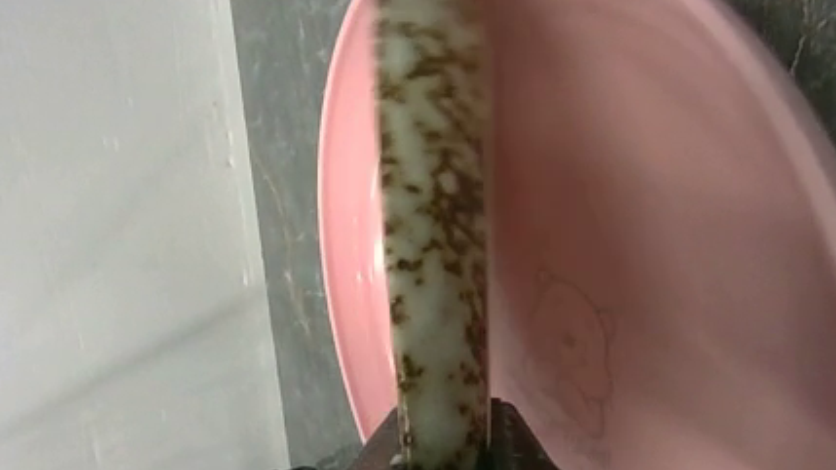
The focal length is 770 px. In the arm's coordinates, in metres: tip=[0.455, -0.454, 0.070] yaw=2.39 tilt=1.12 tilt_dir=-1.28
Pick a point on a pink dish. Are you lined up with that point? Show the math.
Pink dish: at (700, 355)
Where the gripper would land if lowered vertically: (637, 363)
Gap right in the image: about 0.016 m
Gap up in the image: about 0.008 m
Image right, in the arm's axes = (cos(yaw), sin(yaw)) = (cos(2.39), sin(2.39)) = (-0.731, 0.683)
Image up, in the arm's axes = (-sin(yaw), cos(yaw)) = (-0.683, -0.731)
Move = gap right * image right + gap up * image up = 0.016 * (-0.731, 0.683) + 0.008 * (-0.683, -0.731) = (-0.017, 0.005) m
Goal = tip + move = (0.455, -0.454) + (-0.017, 0.005) = (0.438, -0.449) m
Distance to move = sqrt((-0.017)^2 + 0.005^2) = 0.018 m
Lined up (within 0.02 m)? 0.018 < 0.02, so yes
